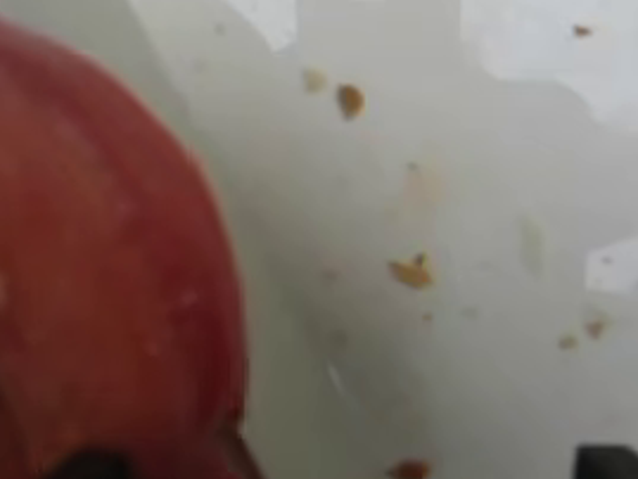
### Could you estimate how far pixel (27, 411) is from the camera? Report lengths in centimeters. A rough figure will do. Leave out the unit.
12

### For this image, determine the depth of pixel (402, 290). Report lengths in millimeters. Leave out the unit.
159

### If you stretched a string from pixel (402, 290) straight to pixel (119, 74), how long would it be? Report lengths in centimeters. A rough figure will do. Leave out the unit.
5

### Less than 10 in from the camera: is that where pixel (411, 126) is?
Yes

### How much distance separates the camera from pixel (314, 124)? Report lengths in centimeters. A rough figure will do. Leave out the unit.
15

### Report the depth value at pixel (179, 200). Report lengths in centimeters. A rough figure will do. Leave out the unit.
11

